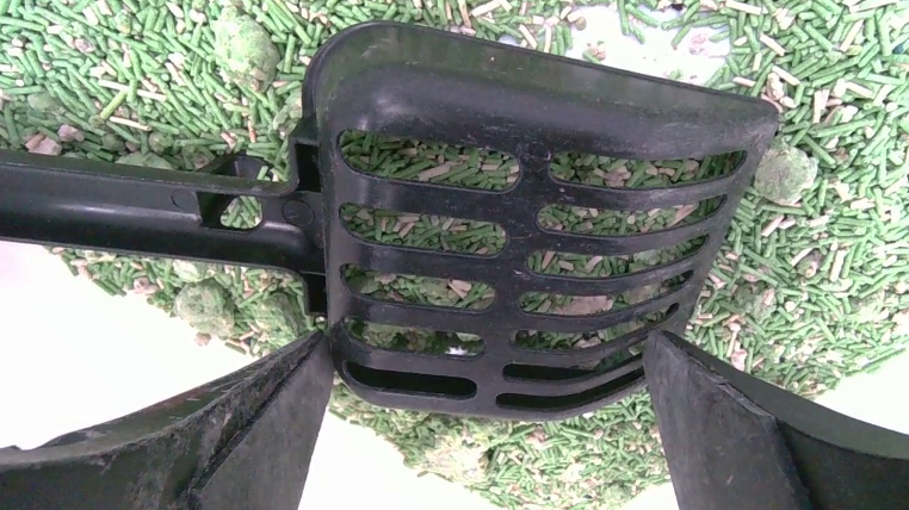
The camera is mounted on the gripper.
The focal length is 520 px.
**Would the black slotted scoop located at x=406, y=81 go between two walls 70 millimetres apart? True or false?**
false

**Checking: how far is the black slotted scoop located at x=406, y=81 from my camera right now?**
around 94 millimetres

